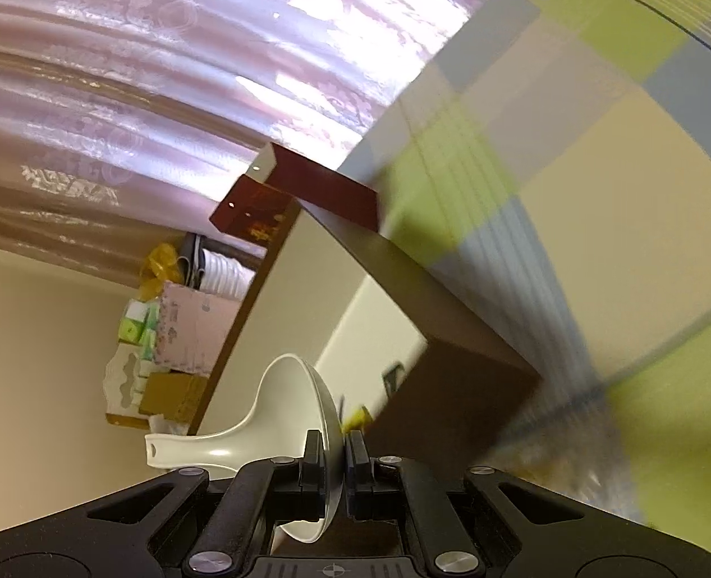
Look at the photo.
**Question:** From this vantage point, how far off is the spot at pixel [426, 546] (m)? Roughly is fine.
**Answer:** 0.06 m

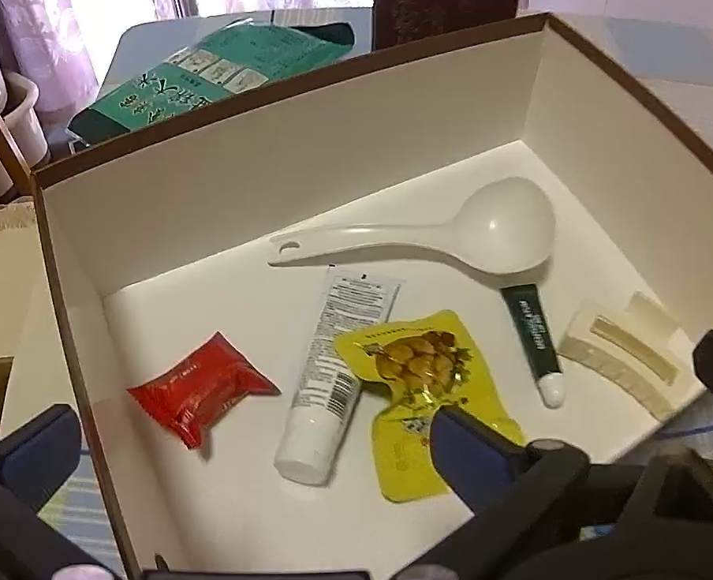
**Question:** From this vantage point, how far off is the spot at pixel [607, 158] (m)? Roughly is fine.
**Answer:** 0.37 m

